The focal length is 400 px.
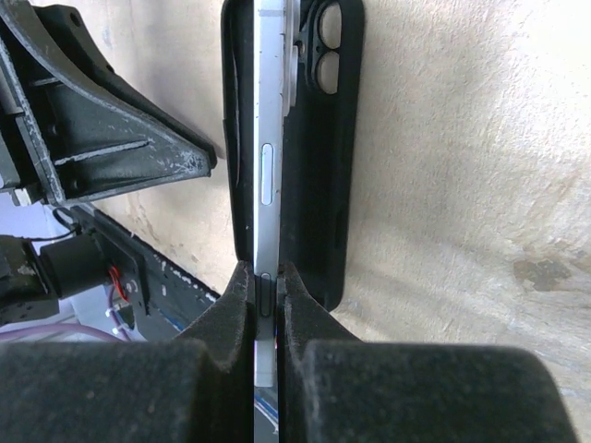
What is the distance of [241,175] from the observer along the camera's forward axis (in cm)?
22.2

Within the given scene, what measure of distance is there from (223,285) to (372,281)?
13.9 cm

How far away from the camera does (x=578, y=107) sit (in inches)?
4.46

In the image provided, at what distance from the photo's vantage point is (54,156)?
19.9 centimetres

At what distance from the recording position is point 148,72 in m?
0.276

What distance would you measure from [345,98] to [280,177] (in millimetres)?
68

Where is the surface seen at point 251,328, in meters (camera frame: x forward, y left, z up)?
(0.085, 0.009, -0.023)

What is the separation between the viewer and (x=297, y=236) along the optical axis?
0.195 m

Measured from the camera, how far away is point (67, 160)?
0.201m

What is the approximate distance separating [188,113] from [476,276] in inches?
7.56

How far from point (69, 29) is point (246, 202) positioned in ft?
0.441

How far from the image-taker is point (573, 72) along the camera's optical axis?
0.112 m

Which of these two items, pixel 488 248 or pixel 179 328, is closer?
pixel 488 248

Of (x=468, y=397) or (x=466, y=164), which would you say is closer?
(x=468, y=397)

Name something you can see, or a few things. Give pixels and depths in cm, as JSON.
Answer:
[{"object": "case", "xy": [327, 184], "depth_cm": 17.8}, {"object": "phone", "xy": [267, 139], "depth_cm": 10.3}]

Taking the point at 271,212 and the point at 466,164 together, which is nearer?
the point at 271,212

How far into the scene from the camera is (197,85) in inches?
9.35

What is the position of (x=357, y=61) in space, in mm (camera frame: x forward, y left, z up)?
(155, -23, 61)
